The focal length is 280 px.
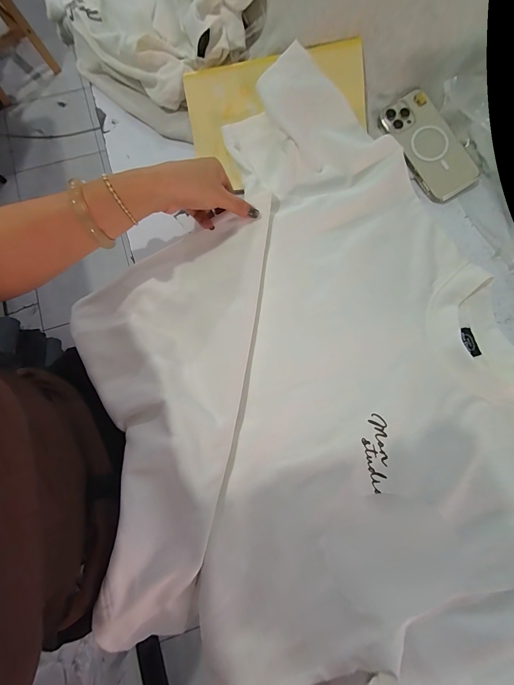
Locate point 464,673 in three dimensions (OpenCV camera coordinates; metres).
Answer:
(0.214, 0.341, 0.291)

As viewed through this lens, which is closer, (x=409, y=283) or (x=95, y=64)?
(x=409, y=283)

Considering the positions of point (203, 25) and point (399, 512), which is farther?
point (203, 25)

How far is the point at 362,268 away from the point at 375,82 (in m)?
0.277

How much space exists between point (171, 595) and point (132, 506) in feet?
0.402

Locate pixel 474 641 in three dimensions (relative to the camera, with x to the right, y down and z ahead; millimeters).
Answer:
(229, 315, 297)

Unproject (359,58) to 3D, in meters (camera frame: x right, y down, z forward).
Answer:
(0.139, -0.384, 0.382)

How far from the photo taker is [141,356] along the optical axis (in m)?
0.341

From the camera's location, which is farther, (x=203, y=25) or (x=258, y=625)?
(x=203, y=25)

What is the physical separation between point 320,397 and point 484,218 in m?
0.353

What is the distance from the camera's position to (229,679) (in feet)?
0.944

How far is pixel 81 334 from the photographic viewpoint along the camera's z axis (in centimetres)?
37.4

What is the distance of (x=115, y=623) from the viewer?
11.65 inches

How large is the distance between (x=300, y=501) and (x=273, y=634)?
131 mm

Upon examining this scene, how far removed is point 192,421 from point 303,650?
264 mm

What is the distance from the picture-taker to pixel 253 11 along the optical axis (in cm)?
39.5

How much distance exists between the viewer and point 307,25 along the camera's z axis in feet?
1.223

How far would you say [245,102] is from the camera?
0.392 metres

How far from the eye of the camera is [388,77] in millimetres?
401

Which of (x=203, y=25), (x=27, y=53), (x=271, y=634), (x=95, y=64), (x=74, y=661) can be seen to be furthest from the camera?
(x=27, y=53)

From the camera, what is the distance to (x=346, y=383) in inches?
13.66

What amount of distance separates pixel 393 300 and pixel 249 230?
0.690ft

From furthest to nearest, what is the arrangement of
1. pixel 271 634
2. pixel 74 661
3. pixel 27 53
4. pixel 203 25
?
pixel 27 53, pixel 74 661, pixel 203 25, pixel 271 634
